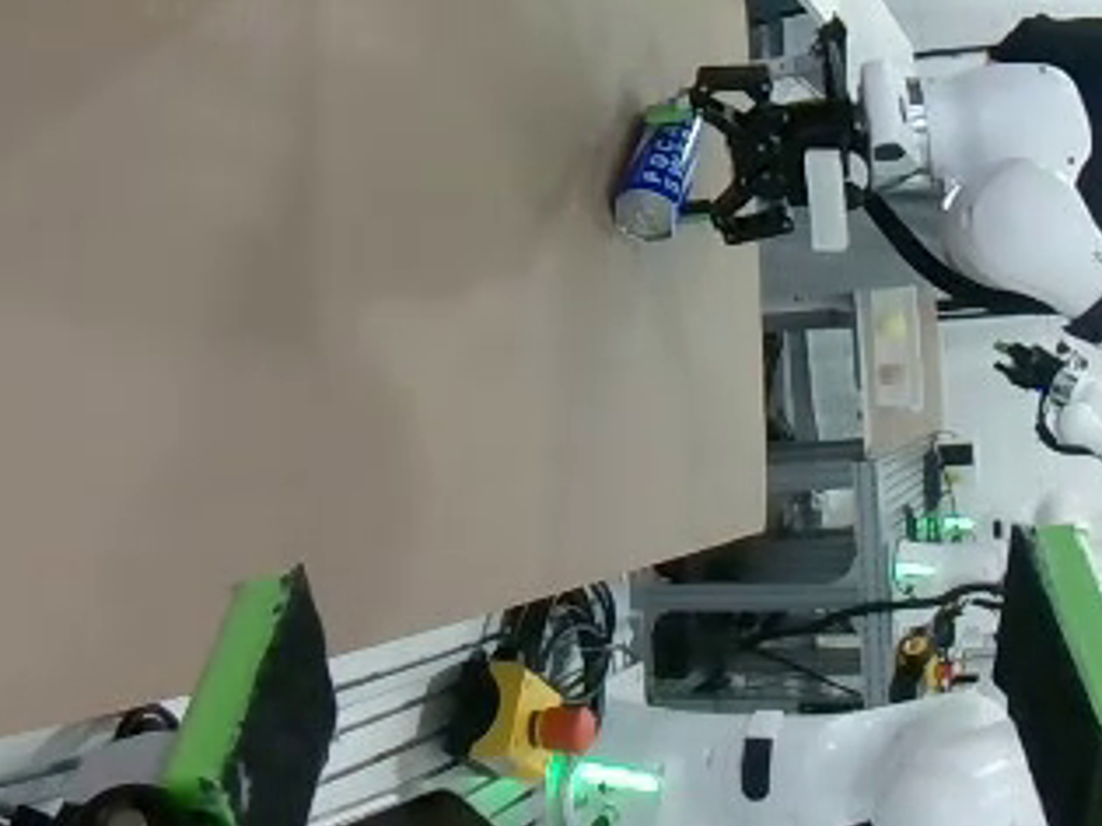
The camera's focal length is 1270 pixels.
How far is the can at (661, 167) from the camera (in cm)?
100.6
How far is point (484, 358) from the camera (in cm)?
76.2
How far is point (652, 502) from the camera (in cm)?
99.3
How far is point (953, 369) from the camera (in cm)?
449.0
